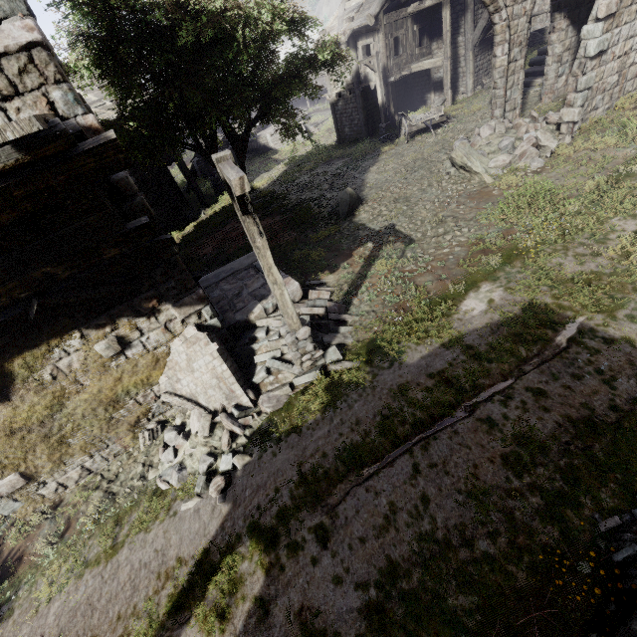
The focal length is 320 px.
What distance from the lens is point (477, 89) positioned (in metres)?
20.9

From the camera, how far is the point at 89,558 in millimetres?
5934

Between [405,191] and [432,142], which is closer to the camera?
[405,191]

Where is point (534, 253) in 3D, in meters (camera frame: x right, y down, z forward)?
(5.15, -1.55, 7.57)

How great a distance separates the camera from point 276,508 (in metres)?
5.43

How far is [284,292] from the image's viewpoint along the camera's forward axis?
6262 millimetres

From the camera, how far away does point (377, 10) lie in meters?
17.4

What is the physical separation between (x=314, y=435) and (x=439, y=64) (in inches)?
905

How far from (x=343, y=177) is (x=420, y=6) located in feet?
36.8

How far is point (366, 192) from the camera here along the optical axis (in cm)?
1408

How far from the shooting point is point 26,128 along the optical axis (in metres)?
2.87

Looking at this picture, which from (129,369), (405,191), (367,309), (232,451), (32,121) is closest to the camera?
(32,121)

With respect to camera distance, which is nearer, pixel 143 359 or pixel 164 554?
pixel 164 554

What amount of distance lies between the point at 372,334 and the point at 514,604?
4.95 meters

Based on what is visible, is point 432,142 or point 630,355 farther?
point 432,142

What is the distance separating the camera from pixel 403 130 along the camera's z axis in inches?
717

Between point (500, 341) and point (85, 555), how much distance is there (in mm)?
8918

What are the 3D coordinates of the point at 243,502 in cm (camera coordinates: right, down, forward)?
(-134, 327, 568)

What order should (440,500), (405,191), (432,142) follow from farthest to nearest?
(432,142), (405,191), (440,500)

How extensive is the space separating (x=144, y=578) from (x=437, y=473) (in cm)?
512

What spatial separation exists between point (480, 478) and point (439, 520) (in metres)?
0.86

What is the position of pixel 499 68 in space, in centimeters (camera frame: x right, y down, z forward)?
(682, -945, 1202)

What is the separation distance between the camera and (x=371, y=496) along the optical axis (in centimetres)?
506
